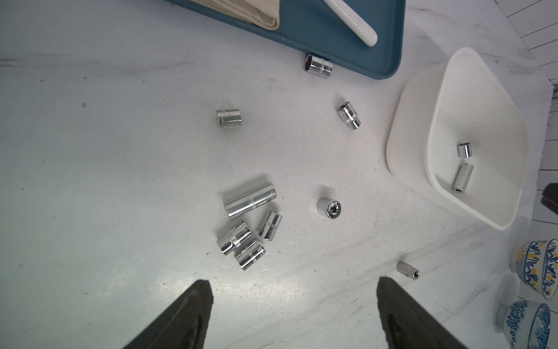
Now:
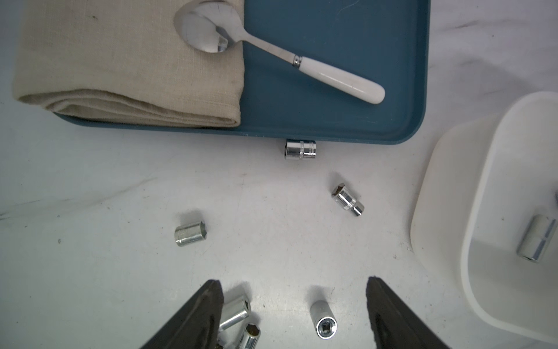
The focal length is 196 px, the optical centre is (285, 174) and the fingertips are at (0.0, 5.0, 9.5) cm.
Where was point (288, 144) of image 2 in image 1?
[312, 58]
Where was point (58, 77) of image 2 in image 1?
out of view
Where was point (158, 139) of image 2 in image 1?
[199, 25]
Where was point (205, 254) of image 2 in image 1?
[235, 145]
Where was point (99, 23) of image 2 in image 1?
out of view
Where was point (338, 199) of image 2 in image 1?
[342, 113]
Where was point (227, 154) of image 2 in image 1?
[259, 56]
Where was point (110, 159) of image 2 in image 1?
[149, 33]
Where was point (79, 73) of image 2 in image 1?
out of view
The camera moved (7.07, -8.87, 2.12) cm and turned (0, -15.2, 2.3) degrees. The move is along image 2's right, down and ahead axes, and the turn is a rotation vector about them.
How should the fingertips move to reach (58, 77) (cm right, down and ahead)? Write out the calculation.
Same point in image 1: out of view, so can't triangulate
Depth ≈ 11.7 cm
Right of the camera ≈ -13.6 cm
Down from the camera ≈ -5.4 cm
From the fingertips = (right, down, depth) − fingertips = (-13.6, -5.4, 11.7) − (0.0, 5.0, 9.5) = (-13.6, -10.4, 2.2) cm
Between the fingers? no
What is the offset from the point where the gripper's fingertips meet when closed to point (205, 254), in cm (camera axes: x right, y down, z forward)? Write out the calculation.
Same point in image 1: (235, 145)
Lens distortion: small
With the camera's turn undone = (235, 145) rotated by (0, 15.2, -2.3) degrees = (287, 147)
Parallax in y = 147 − 254 = -107 px
Pixels from centre = 147 − 174 = -27 px
Depth = (focal length × move down − pixels from centre × move ahead) ÷ parallax = (196 × (-8.87) − (-27) × 2.12) ÷ (-107) = (-1738.52 − (-57.24)) ÷ (-107) = -1681.28 ÷ (-107) = 15.7 cm
Right of the camera ≈ -6.5 cm
Down from the camera ≈ 6.1 cm
From the fingertips = (right, down, depth) − fingertips = (-6.5, 6.1, 15.7) − (0.0, 5.0, 9.5) = (-6.5, 1.1, 6.2) cm
Between the fingers? no
